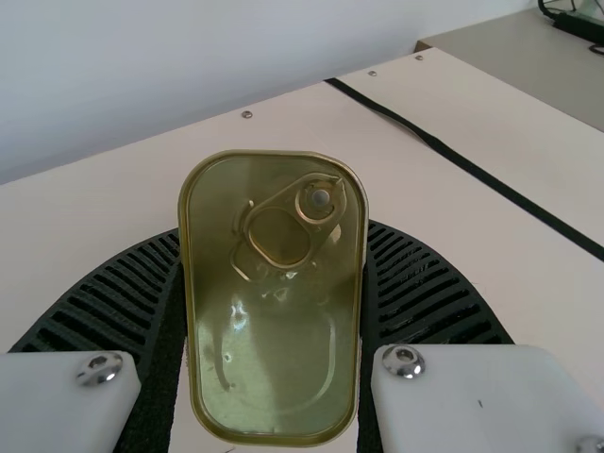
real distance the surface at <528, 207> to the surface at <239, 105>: 40.1 centimeters
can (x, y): <274, 301>
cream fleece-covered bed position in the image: not in the image
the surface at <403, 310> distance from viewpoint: 9.2 centimeters
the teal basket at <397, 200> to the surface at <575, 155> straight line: teal basket not visible
